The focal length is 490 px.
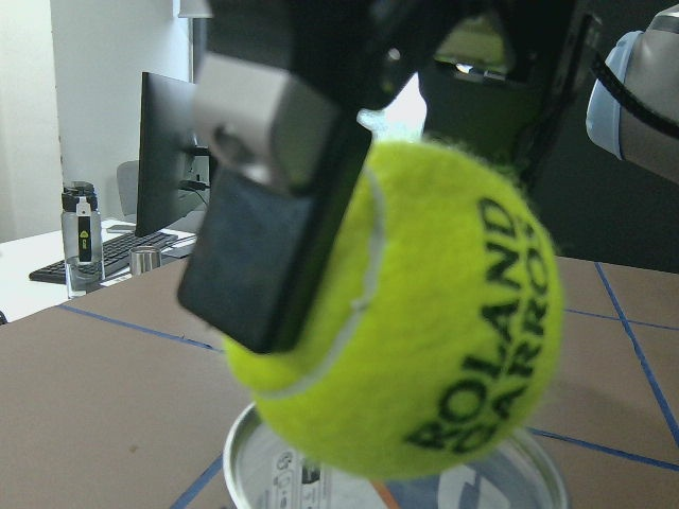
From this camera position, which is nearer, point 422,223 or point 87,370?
point 422,223

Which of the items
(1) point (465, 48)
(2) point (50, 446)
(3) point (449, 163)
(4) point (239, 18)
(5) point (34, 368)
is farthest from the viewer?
(5) point (34, 368)

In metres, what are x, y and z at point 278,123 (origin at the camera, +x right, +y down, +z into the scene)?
(-0.008, -0.018, 0.065)

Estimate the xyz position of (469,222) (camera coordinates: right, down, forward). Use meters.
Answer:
(0.022, -0.006, 0.084)

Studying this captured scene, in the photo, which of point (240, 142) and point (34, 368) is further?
point (34, 368)

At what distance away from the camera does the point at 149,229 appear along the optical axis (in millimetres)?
1004

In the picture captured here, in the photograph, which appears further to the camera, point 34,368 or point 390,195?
point 34,368

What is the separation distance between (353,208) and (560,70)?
9.9 cm

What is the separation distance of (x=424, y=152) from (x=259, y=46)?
1.41 inches

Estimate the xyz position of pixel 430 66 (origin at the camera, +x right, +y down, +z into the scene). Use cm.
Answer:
(3.2, -6.9, 17.8)

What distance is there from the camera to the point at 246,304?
0.260 feet

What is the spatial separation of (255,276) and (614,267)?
1.245m

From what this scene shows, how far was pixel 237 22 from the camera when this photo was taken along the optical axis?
0.065 metres

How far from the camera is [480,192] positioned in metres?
0.088

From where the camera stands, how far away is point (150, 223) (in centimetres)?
100.6

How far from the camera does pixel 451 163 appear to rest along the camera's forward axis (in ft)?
0.288

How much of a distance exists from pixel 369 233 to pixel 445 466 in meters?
0.048

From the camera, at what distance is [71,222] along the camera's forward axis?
93.0cm

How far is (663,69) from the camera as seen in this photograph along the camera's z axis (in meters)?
0.253

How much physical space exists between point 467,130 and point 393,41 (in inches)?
4.27

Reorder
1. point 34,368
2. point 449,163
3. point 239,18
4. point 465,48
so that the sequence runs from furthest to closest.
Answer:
point 34,368 > point 465,48 > point 449,163 > point 239,18

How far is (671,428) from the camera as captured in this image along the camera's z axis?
52.2 centimetres
